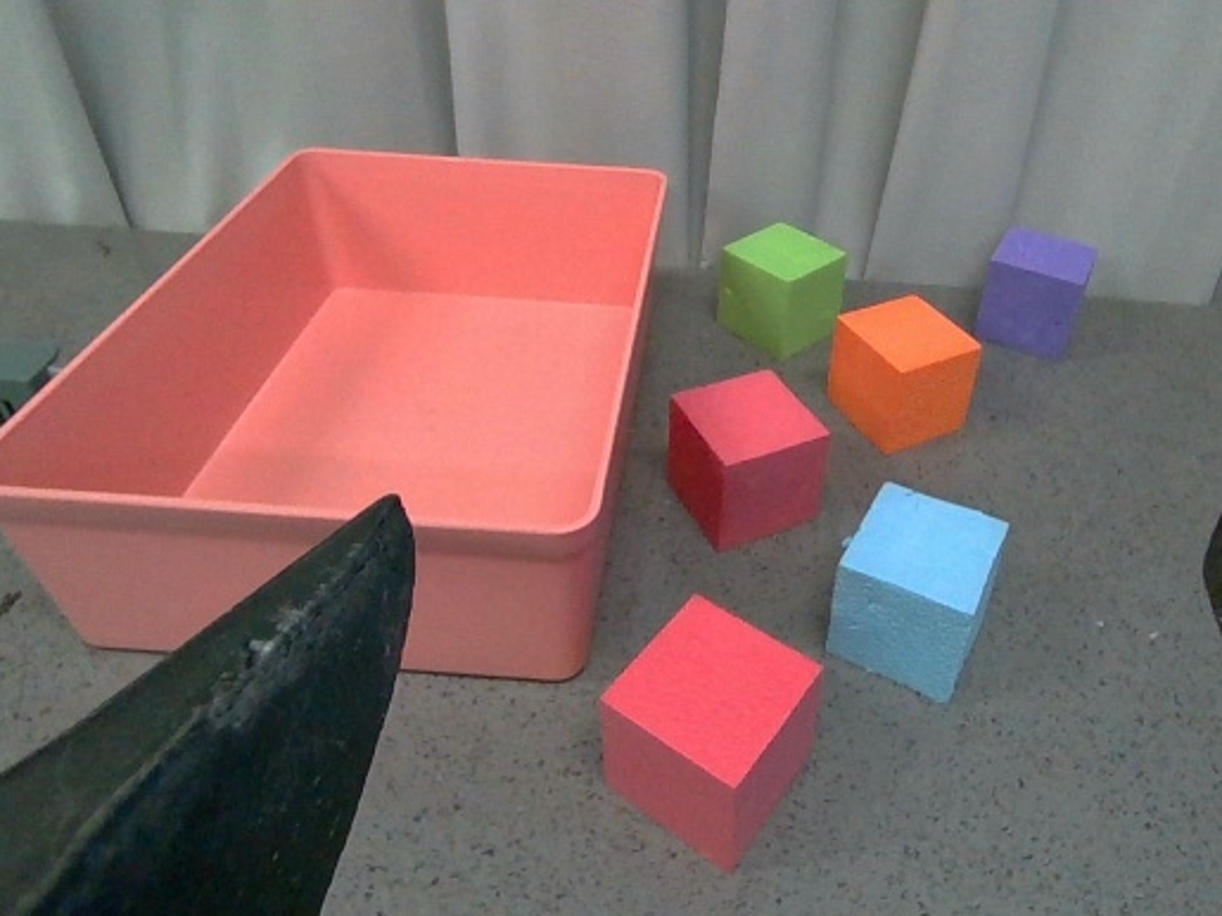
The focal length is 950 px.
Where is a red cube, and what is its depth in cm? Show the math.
Position in the image: (746, 440)
Opposite edges: (724, 380), (775, 533)
Span in the image = √((775 − 724)² + (533 − 380)²) = 161 px
Physical span ≈ 8.3 cm
Distance from the camera = focal length × physical span ÷ span in the image = 950 × 8.3 ÷ 161 = 49.0 cm
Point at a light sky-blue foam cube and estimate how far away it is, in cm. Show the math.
Position in the image: (919, 565)
Opposite edges: (880, 673), (946, 500)
Span in the image = √((946 − 880)² + (673 − 500)²) = 185 px
Physical span ≈ 8.2 cm
Distance from the camera = focal length × physical span ÷ span in the image = 950 × 8.2 ÷ 185 = 42.1 cm
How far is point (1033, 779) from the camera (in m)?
0.381
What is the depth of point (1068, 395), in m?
0.613
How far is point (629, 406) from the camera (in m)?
0.471
